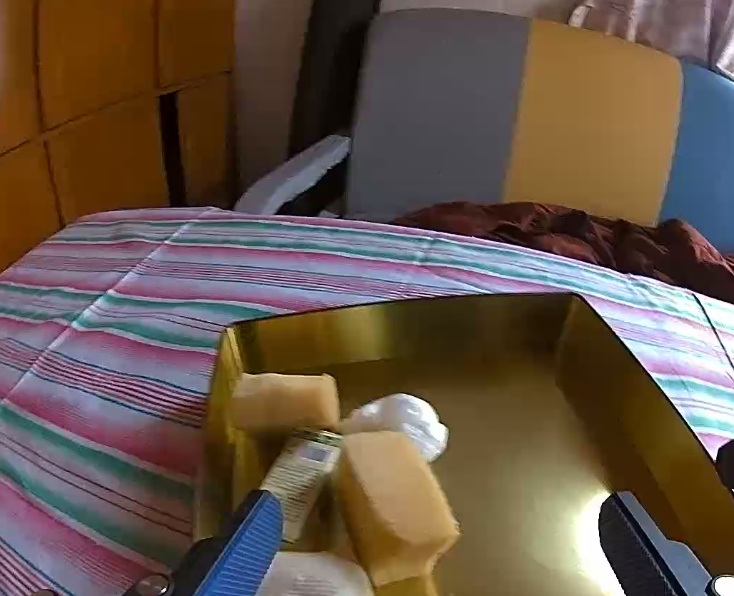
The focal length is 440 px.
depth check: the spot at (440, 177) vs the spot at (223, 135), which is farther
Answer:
the spot at (223, 135)
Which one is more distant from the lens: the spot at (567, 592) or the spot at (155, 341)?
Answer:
the spot at (155, 341)
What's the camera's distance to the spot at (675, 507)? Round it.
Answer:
8 inches
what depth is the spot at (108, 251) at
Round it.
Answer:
21 inches
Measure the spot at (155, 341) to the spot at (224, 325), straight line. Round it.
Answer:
3 inches
